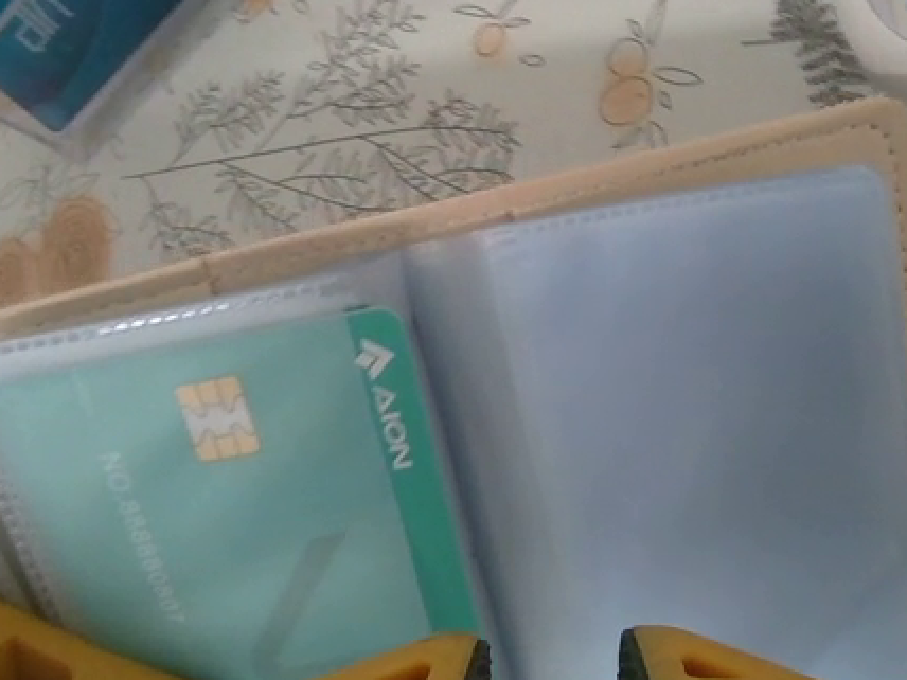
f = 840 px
1. In a mirror-image copy of the picture, is the teal credit card near 189,496 farther right than the open wallet near 677,390?
yes
2. Reading the image from its left edge, does the teal credit card near 189,496 come later than the open wallet near 677,390?
no
